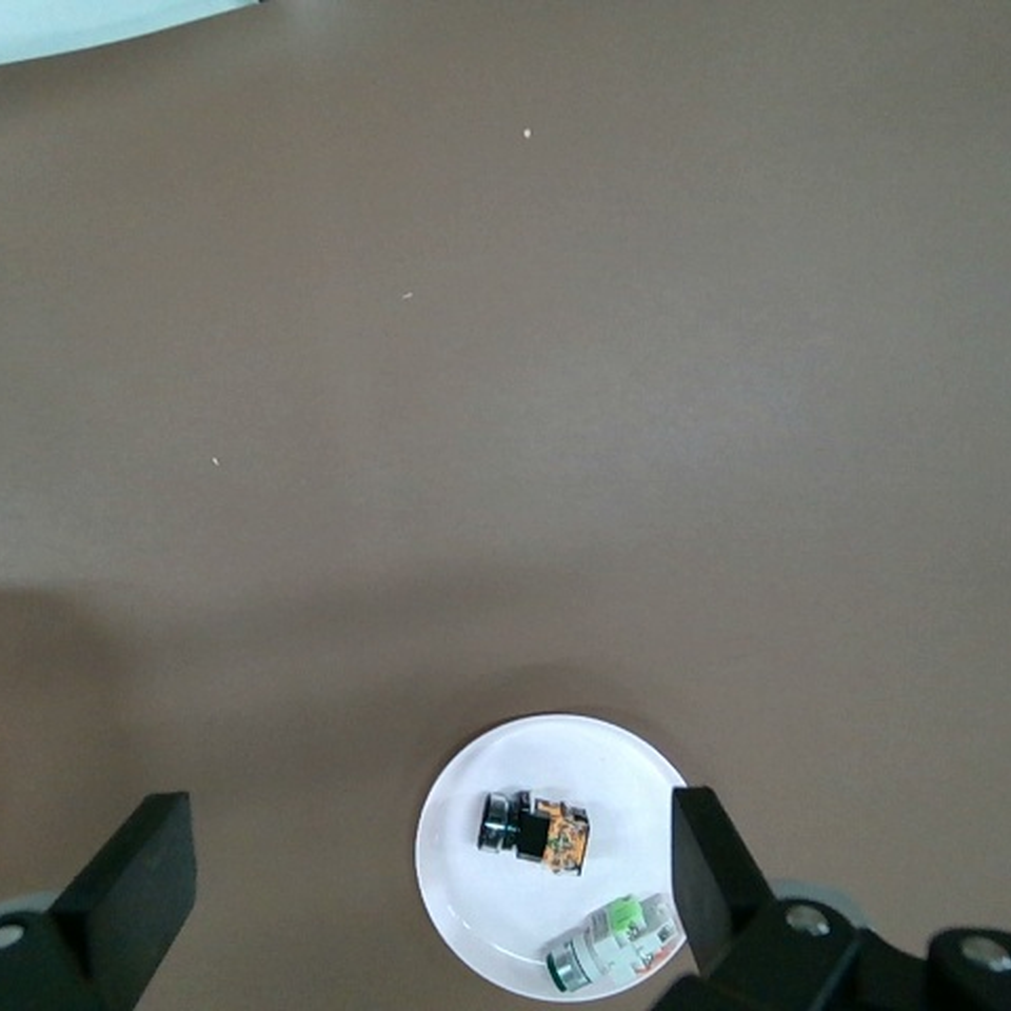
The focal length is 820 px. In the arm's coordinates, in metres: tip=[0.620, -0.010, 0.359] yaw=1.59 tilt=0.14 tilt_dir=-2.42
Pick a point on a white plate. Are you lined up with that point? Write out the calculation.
White plate: pixel (496, 906)
Where the gripper would land: (516, 597)
Gap right in the picture ~ -0.015 m
Gap up in the picture ~ -0.204 m
Picture right, in the arm's axes = (cos(yaw), sin(yaw)) = (cos(1.59), sin(1.59)) = (-0.019, 1.000)
Picture up, in the arm's axes = (-sin(yaw), cos(yaw)) = (-1.000, -0.019)
Move = gap right * picture right + gap up * picture up = -0.015 * (-0.019, 1.000) + (-0.204) * (-1.000, -0.019) = (0.204, -0.011) m
Goal = tip + move = (0.620, -0.010) + (0.204, -0.011) = (0.824, -0.021) m
Length of the move = sqrt(0.204**2 + (-0.011)**2) = 0.204 m
Lined up (within 0.02 m)? 0.204 >= 0.02, so no
